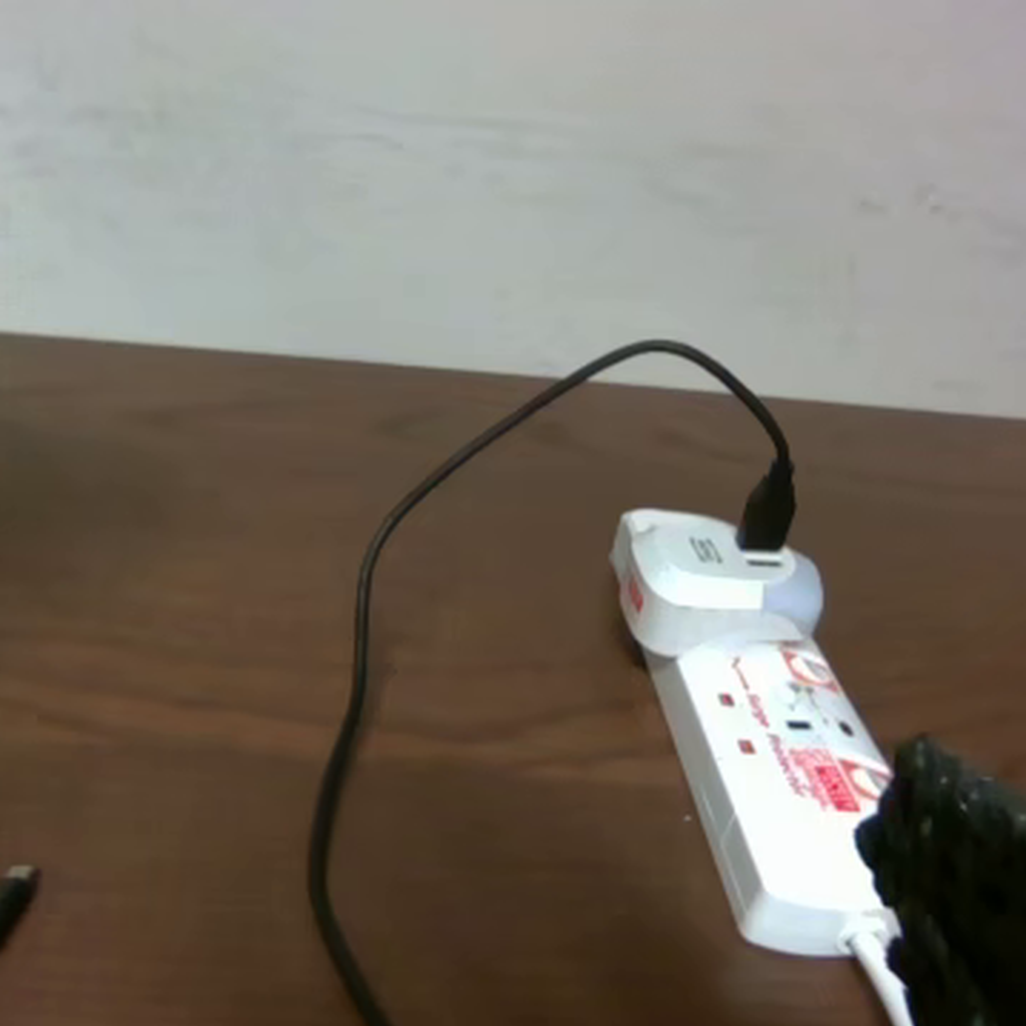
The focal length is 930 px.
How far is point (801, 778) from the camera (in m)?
0.292
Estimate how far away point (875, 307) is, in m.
0.575
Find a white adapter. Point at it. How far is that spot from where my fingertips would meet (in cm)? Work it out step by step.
Where the fingertips would meet: pixel (392, 851), depth ≈ 9.5 cm
White adapter: pixel (718, 601), depth ≈ 34.3 cm
Ahead = object depth − fingertip depth = 34.3 − 9.5 = 24.8 cm
Right of the fingertips ≈ 12.0 cm
Down from the fingertips ≈ -0.1 cm
Total distance = √(ahead² + right² + down²) = √(24.8² + 12.0² + (-0.1)²) = 27.6 cm
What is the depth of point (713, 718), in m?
0.315
